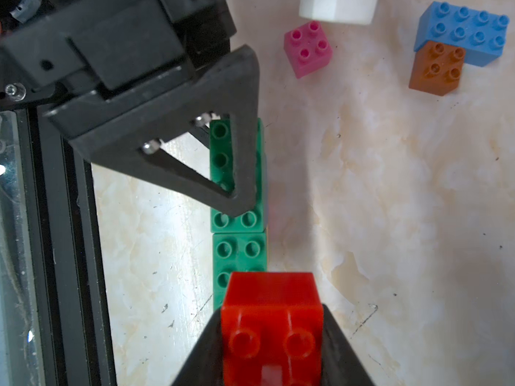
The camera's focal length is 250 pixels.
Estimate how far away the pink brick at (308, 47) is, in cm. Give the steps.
Real span ≈ 3.4 cm
Opposite edges: (288, 57), (326, 39)
Span in the image = √((326 - 288)² + (57 - 39)²) = 42 px
Depth = focal length × real span / span in the image = 250 × 3.4 / 42 = 20.2 cm
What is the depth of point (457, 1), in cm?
22.4
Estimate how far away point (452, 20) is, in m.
0.20
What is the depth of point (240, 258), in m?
0.14
